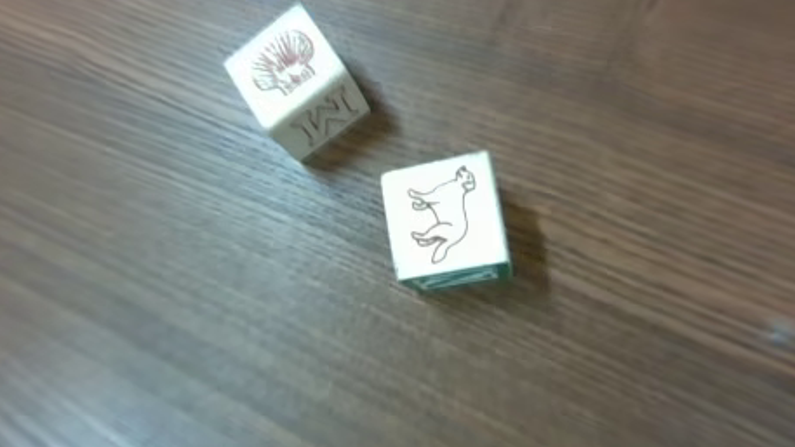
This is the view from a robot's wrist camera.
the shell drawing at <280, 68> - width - 2 cm
